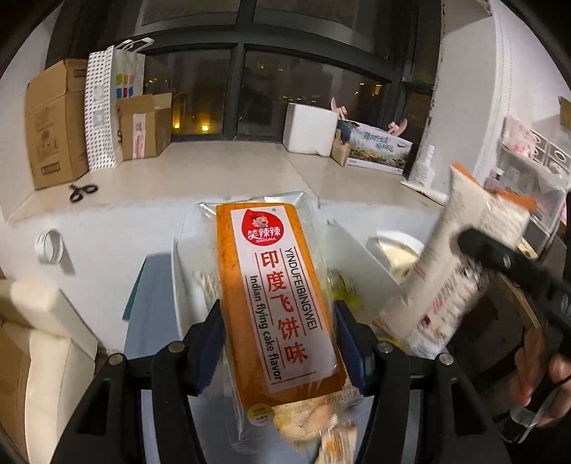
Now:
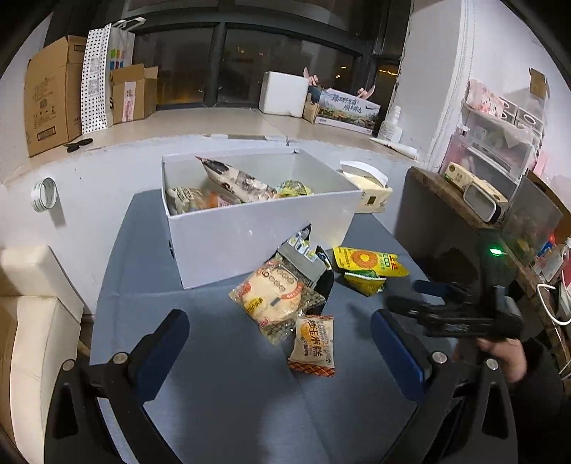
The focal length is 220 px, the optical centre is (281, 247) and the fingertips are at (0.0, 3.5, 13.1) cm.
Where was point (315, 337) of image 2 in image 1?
[339, 449]
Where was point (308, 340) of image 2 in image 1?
[332, 453]
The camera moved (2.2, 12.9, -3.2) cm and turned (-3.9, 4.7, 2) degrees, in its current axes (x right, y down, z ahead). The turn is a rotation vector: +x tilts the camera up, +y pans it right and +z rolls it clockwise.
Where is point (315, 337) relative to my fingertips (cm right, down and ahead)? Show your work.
Same point in image 1: (339, 449)
Lens distortion: too large to triangulate
Depth: about 23.7 cm
Right of the camera: about 3.9 cm
Down from the camera: about 10.4 cm
From the fingertips = (right, down, depth) - fingertips = (3.9, 10.4, 23.7) - (0.0, 3.5, 13.1) = (3.9, 6.9, 10.6) cm
Between the fingers? no
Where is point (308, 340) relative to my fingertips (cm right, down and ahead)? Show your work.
Same point in image 1: (332, 453)
Lens distortion: too large to triangulate
Depth: about 23.3 cm
Right of the camera: about 3.0 cm
Down from the camera: about 10.6 cm
From the fingertips = (right, down, depth) - fingertips = (3.0, 10.6, 23.3) - (0.0, 3.5, 13.1) = (3.0, 7.1, 10.2) cm
Between the fingers? no
